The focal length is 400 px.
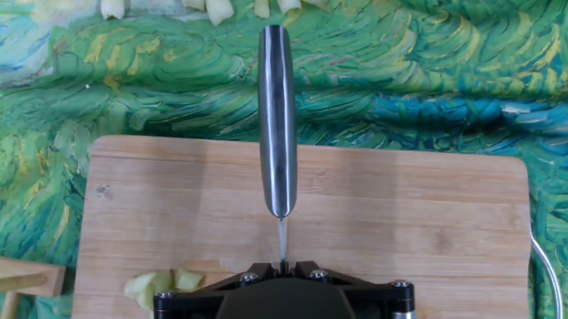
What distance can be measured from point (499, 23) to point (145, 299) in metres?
0.378

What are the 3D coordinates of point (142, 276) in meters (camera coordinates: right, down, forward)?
(-0.101, 0.077, 0.281)

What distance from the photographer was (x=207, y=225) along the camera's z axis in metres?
0.295

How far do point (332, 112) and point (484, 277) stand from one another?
0.569 feet

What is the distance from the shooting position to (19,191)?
300 millimetres

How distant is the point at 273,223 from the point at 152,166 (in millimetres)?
100

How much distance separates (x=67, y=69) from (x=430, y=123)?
0.298 metres

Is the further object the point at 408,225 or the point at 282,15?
the point at 282,15

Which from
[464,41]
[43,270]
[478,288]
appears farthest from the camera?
[464,41]

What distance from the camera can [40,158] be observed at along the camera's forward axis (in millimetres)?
305

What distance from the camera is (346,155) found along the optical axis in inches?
12.40

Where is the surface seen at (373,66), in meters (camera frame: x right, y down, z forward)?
(0.076, -0.088, 0.354)

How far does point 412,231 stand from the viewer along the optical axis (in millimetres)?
309

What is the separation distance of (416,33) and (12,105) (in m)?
0.341

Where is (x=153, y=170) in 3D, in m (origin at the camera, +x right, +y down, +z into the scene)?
(-0.099, 0.003, 0.298)

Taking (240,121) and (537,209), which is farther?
(537,209)

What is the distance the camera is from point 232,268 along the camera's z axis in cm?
29.2

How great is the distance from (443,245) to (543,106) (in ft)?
0.505

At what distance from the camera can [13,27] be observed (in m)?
0.322

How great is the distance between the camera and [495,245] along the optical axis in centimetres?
31.4

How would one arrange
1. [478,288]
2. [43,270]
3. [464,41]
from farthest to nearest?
[464,41]
[478,288]
[43,270]

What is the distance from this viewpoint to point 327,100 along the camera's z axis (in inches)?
12.55

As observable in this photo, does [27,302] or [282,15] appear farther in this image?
[282,15]
